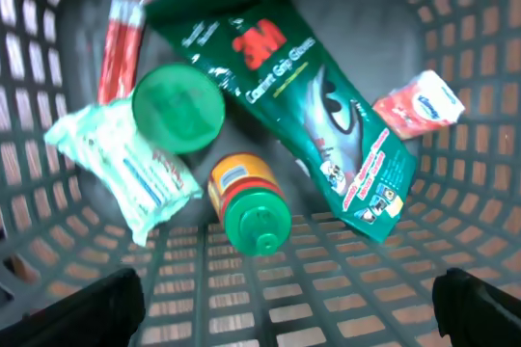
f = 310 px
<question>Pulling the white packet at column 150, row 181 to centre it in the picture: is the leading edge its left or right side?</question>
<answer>Right.</answer>
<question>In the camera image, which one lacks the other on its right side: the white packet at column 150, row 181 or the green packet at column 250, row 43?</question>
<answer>The green packet.</answer>
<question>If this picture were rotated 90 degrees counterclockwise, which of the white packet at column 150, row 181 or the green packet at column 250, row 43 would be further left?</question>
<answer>The green packet.</answer>
